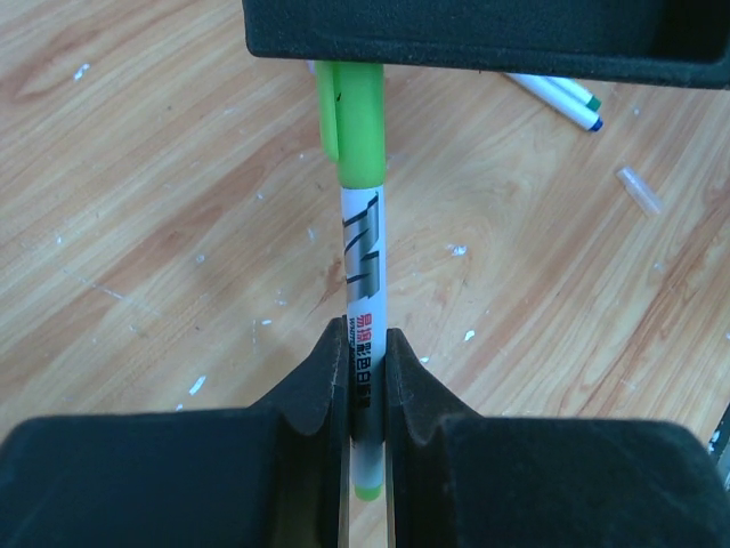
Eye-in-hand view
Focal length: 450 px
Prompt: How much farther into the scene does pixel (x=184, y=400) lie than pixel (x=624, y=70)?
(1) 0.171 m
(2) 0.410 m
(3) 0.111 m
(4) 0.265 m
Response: 3

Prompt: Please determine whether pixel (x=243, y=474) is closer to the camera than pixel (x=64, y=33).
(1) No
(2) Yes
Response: 2

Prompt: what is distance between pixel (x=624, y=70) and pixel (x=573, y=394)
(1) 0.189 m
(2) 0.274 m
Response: 1

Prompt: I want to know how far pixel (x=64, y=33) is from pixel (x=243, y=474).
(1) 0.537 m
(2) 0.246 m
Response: 2

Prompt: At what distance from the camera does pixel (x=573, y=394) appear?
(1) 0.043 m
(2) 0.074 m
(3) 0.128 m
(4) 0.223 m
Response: 4

